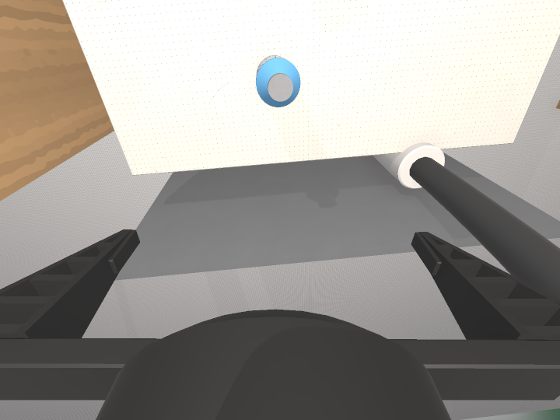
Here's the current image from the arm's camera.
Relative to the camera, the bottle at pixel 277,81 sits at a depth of 0.3 m.
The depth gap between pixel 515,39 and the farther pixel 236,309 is 1.5 m.
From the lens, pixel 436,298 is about 2.0 m away.
